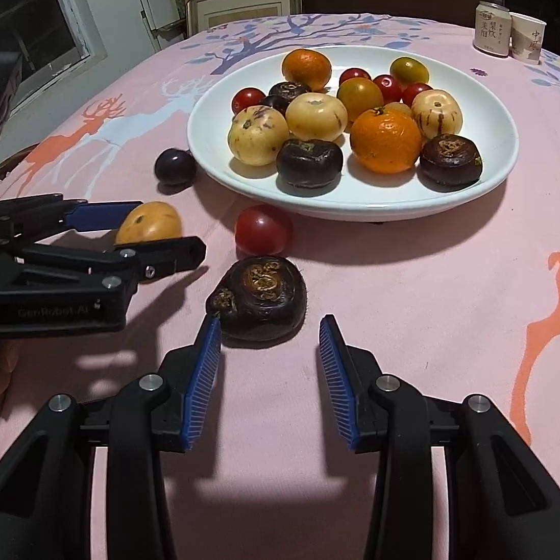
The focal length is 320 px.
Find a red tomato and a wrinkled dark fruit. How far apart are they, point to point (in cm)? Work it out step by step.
Red tomato: pixel (263, 231), depth ≈ 16.1 cm
Wrinkled dark fruit: pixel (260, 296), depth ≈ 13.6 cm
Gap across the image ≈ 2.9 cm
Depth gap = 16.1 - 13.6 = 2.5 cm
Distance = sqrt(gap across the image^2 + depth gap^2) = sqrt(2.9^2 + 2.5^2) = 3.8 cm
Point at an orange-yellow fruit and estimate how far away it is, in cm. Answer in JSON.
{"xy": [149, 222], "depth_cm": 16.1}
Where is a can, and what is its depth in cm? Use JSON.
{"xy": [491, 27], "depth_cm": 31.7}
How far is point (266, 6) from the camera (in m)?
1.151
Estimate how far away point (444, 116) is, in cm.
18.0
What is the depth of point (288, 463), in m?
0.106
